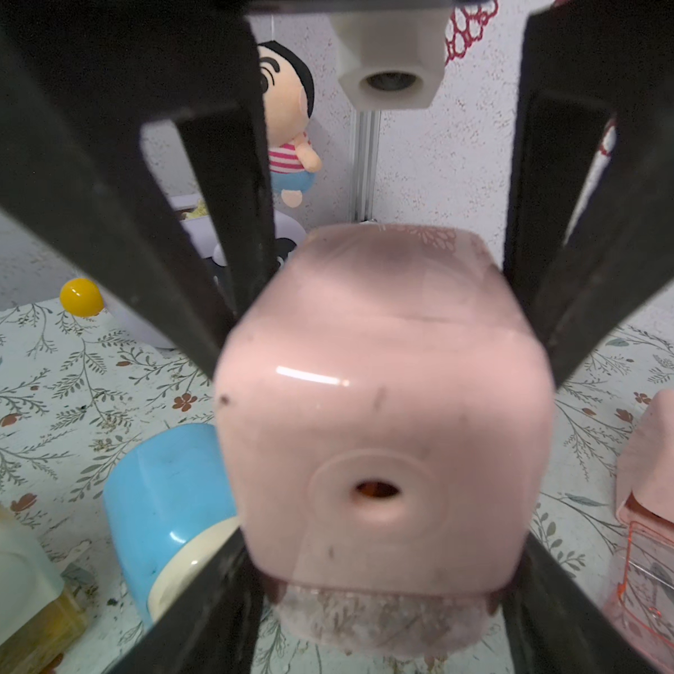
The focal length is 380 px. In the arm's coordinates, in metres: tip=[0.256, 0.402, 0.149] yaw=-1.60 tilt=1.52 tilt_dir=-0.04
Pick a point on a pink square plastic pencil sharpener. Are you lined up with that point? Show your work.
Pink square plastic pencil sharpener: pixel (383, 408)
Where the gripper would land if lowered vertically: (384, 545)
Offset right in the picture ~ -0.002 m
Offset up in the picture ~ -0.020 m, after correcting for the viewing angle (in raw pixels, the point is above the landing spot)
Picture right, in the arm's axes = (cos(yaw), sin(yaw)) = (cos(-1.60), sin(-1.60)) = (-0.029, -1.000)
Picture up, in the arm's axes = (-sin(yaw), cos(yaw)) = (1.000, -0.029)
Move = offset right * picture right + offset up * picture up = -0.002 * (-0.029, -1.000) + (-0.020) * (1.000, -0.029) = (-0.020, 0.003) m
New position = tip + move = (0.256, 0.402) + (-0.020, 0.003) = (0.236, 0.405) m
Distance to move = sqrt((-0.020)**2 + 0.003**2) = 0.02022 m
Lined up (within 0.02 m)? 0.02022 >= 0.02, so no
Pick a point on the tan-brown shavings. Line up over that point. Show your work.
Tan-brown shavings: pixel (391, 625)
Where the gripper would land if lowered vertically: (384, 545)
Offset right in the picture ~ 0.002 m
Offset up in the picture ~ -0.019 m
Picture right, in the arm's axes = (cos(yaw), sin(yaw)) = (cos(-1.60), sin(-1.60)) = (-0.029, -1.000)
Picture up, in the arm's axes = (-sin(yaw), cos(yaw)) = (1.000, -0.029)
Move = offset right * picture right + offset up * picture up = 0.002 * (-0.029, -1.000) + (-0.019) * (1.000, -0.029) = (-0.019, -0.001) m
New position = tip + move = (0.256, 0.402) + (-0.019, -0.001) = (0.237, 0.401) m
Distance to move = sqrt((-0.019)**2 + (-0.001)**2) = 0.019 m
Lined up before the move (within 0.02 m)? 0.019 < 0.02, so yes
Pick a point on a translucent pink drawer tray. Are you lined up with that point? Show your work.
Translucent pink drawer tray: pixel (314, 614)
Where the gripper would land if lowered vertically: (384, 545)
Offset right in the picture ~ -0.014 m
Offset up in the picture ~ -0.018 m
Picture right, in the arm's axes = (cos(yaw), sin(yaw)) = (cos(-1.60), sin(-1.60)) = (-0.029, -1.000)
Picture up, in the arm's axes = (-sin(yaw), cos(yaw)) = (1.000, -0.029)
Move = offset right * picture right + offset up * picture up = -0.014 * (-0.029, -1.000) + (-0.018) * (1.000, -0.029) = (-0.018, 0.015) m
New position = tip + move = (0.256, 0.402) + (-0.018, 0.015) = (0.238, 0.417) m
Distance to move = sqrt((-0.018)**2 + 0.015**2) = 0.023 m
Lined up (within 0.02 m)? 0.023 >= 0.02, so no
